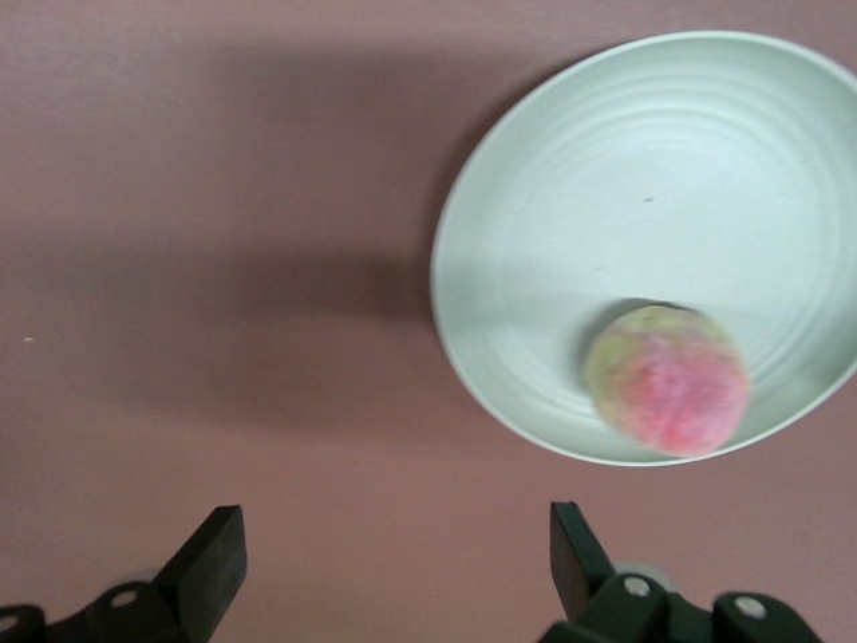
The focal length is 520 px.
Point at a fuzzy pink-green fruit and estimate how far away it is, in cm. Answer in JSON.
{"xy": [667, 382], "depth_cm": 23.7}
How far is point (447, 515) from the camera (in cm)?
37.2
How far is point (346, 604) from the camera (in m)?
0.428
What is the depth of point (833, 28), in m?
0.224
